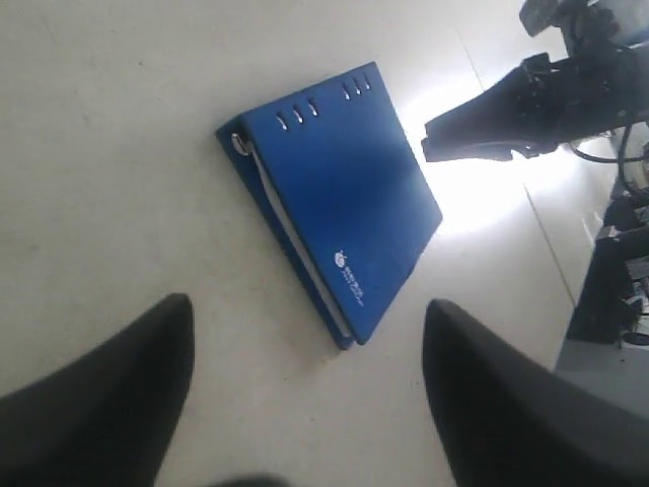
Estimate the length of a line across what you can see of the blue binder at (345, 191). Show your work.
Actual span ≈ 14.3 cm
Edges: (293, 94), (398, 290)
Span in the image = √((398 - 293)² + (290 - 94)²) = 222 px
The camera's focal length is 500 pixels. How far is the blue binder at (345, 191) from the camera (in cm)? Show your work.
Depth = focal length · actual span / span in the image = 500 · 14.3 / 222 = 32.2 cm
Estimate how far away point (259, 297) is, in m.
0.266
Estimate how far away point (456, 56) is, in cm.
67.5
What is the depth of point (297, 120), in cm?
30.1
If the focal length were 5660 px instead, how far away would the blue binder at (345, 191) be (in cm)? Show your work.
Depth = focal length · actual span / span in the image = 5660 · 14.3 / 222 = 364.6 cm
